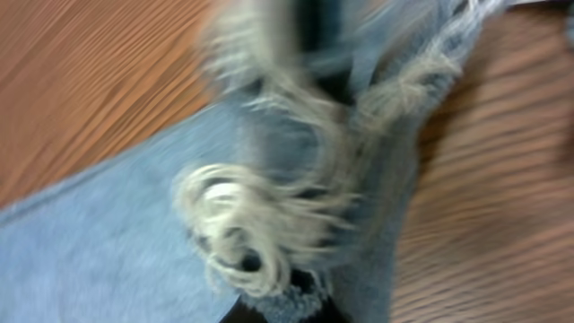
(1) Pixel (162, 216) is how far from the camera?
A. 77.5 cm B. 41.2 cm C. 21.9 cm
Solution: C
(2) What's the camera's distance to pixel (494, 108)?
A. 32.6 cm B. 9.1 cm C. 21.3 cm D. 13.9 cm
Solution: D
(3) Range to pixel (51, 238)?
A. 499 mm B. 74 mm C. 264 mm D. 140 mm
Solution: C
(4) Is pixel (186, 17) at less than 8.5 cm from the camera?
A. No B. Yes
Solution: A
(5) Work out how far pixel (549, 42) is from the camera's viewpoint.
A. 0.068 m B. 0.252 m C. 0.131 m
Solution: C
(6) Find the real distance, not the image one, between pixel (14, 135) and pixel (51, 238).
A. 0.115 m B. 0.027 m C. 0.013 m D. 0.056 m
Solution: A
